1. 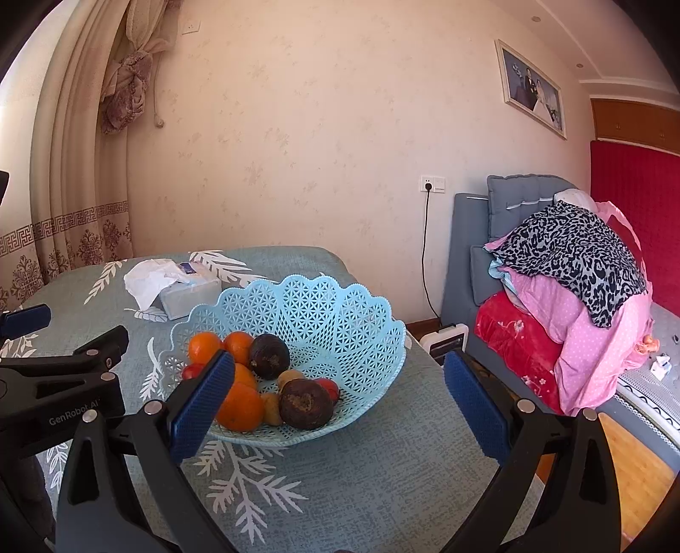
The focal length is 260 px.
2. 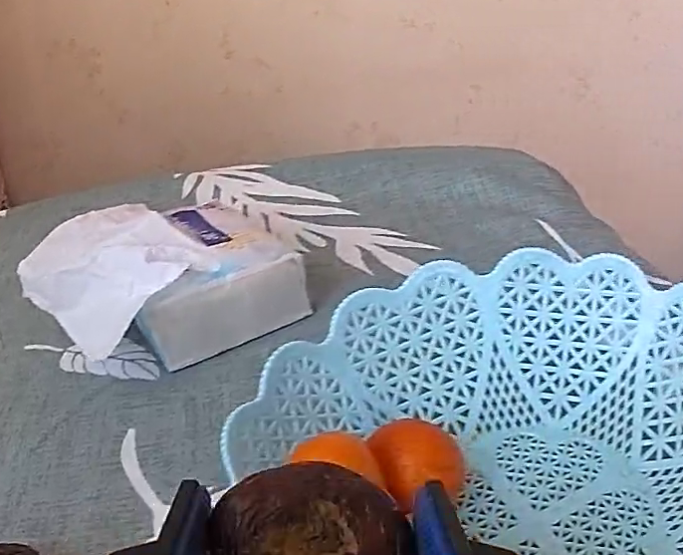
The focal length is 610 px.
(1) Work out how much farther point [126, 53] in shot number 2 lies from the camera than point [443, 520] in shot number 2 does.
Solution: Approximately 0.927 meters.
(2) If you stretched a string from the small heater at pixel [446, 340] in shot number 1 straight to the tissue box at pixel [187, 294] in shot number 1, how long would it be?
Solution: Approximately 1.192 meters.
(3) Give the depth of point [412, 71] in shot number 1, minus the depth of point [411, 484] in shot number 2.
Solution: 0.842 meters.
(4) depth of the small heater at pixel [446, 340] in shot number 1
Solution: Approximately 1.200 meters.
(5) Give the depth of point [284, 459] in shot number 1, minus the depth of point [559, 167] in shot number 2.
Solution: -1.047 meters.
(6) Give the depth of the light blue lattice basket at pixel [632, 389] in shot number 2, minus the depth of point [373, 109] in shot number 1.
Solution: -0.839 meters.
